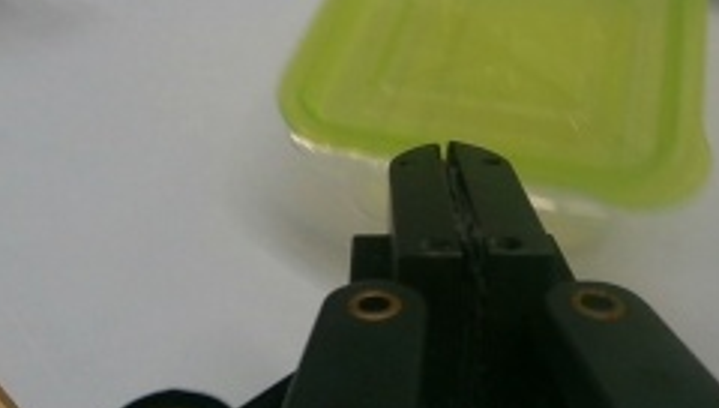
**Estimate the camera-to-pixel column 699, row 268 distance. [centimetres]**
18.8 centimetres, roughly.

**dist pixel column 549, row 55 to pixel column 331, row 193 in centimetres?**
Looks like 9.9 centimetres.

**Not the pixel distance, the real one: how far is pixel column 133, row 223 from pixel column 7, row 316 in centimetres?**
I get 4.8 centimetres.

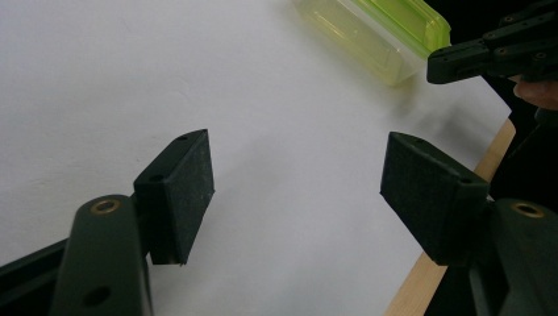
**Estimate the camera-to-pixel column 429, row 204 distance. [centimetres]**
8.3 centimetres, roughly.

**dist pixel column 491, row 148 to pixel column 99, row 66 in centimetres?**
Looks like 38.5 centimetres.

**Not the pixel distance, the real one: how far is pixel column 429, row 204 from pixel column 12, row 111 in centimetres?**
I get 16.0 centimetres.

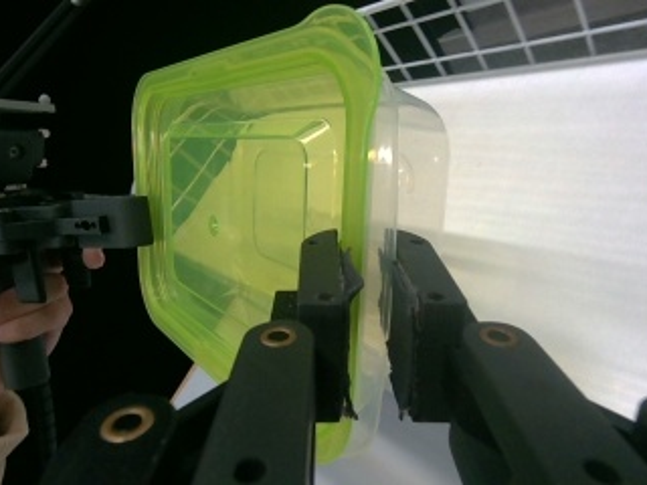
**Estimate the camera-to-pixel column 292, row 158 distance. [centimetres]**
18.5 centimetres, roughly.

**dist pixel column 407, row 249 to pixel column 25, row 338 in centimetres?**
Looks like 25.5 centimetres.

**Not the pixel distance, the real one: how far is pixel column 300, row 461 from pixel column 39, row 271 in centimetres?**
I get 22.2 centimetres.

